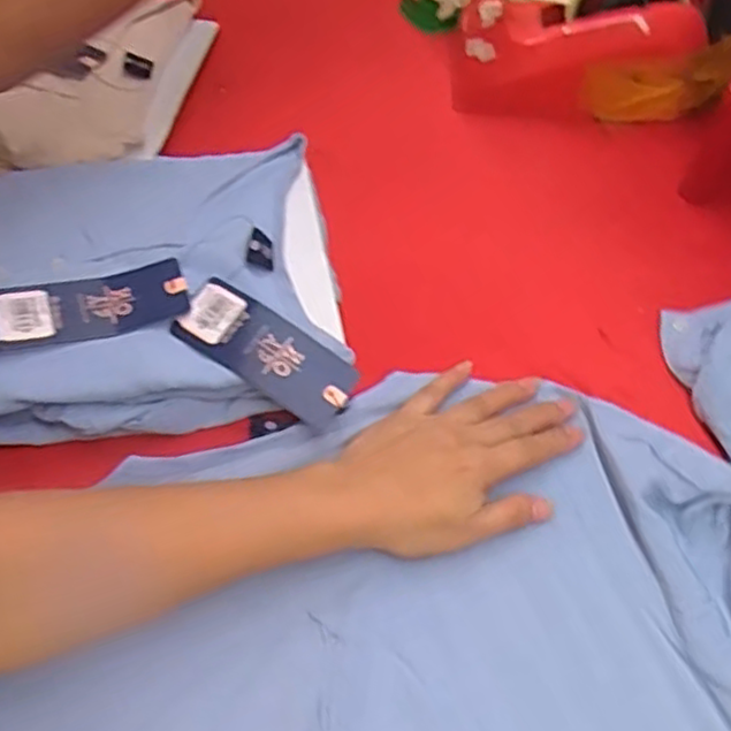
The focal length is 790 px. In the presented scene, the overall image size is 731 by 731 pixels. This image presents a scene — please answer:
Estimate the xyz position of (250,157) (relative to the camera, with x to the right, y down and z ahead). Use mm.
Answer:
(-88, -159, 597)

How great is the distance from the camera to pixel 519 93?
646 mm

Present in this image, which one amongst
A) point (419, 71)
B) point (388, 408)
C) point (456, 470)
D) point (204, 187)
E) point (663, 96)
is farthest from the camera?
point (419, 71)

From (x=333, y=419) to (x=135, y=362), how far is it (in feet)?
0.415

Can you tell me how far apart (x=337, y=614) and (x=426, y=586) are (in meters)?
0.052

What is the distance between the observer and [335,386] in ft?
1.580

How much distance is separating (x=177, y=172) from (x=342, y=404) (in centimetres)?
23.4

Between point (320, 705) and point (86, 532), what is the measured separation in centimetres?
15.2

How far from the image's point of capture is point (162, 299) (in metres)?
0.499

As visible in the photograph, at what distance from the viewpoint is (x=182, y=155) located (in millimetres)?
594

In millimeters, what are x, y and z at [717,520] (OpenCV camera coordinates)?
(201, 89, 463)

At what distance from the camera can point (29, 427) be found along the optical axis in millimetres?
470

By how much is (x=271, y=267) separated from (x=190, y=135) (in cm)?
15.3

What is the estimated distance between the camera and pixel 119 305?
496mm

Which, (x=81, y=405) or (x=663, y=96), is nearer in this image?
(x=81, y=405)

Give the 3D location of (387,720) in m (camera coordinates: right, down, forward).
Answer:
(0.011, 0.183, 0.410)

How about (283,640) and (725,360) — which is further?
(725,360)

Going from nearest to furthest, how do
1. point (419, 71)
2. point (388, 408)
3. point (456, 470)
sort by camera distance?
point (456, 470), point (388, 408), point (419, 71)

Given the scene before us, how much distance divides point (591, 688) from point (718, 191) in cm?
39.5

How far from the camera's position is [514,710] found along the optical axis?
0.413 metres

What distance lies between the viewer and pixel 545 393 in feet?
1.685

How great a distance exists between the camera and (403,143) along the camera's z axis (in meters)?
0.684
